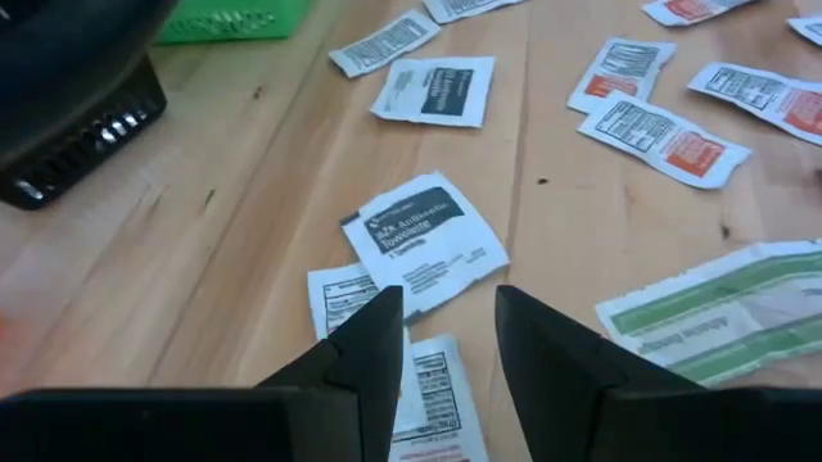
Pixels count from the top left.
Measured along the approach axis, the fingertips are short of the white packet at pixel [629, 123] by 9 centimeters.
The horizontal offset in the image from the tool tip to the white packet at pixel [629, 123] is 9 centimeters right.
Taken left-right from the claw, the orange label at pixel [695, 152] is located 11 centimeters right.
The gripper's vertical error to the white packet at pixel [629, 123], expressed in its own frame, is 4 centimeters up.
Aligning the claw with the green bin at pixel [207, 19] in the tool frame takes 14 centimeters left and 9 centimeters up.
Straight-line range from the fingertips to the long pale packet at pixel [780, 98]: 18 centimeters.
